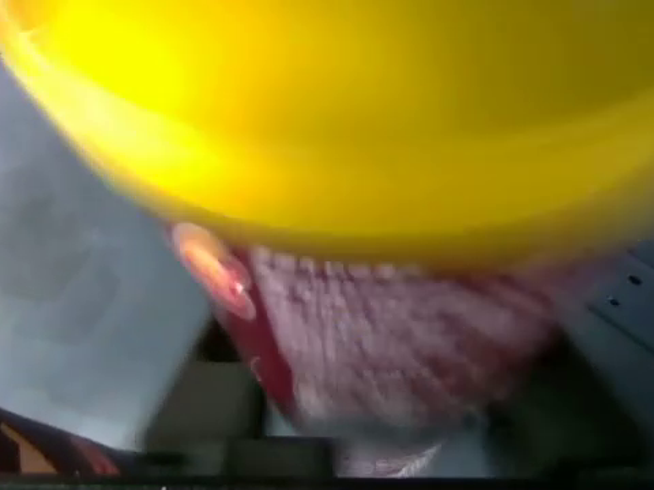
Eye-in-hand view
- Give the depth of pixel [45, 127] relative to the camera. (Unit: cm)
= 37
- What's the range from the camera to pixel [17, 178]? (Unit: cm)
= 34
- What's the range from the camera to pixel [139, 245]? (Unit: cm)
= 29
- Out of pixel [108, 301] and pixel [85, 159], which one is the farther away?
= pixel [85, 159]
